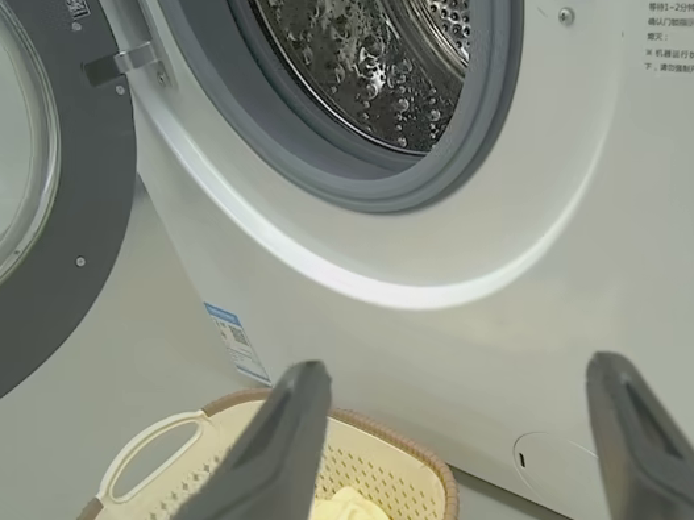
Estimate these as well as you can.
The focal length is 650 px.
Pick the farther one: pixel (614, 113) or pixel (177, 298). Tell me briefly.
Answer:
Between pixel (614, 113) and pixel (177, 298), the greater distance from the camera belongs to pixel (177, 298).
How far away from the viewer does pixel (494, 444) sit? Tell me briefly.
Answer:
The z-distance from the camera to pixel (494, 444) is 0.556 metres.
Give me the range from the camera to pixel (232, 48). Tell me briefly.
Answer:
From the lens, pixel (232, 48) is about 0.553 metres away.
Pixel (177, 298) to pixel (111, 415), how far? Tell me briefly.
Answer:
Going straight from pixel (177, 298) to pixel (111, 415) covers 0.267 metres.
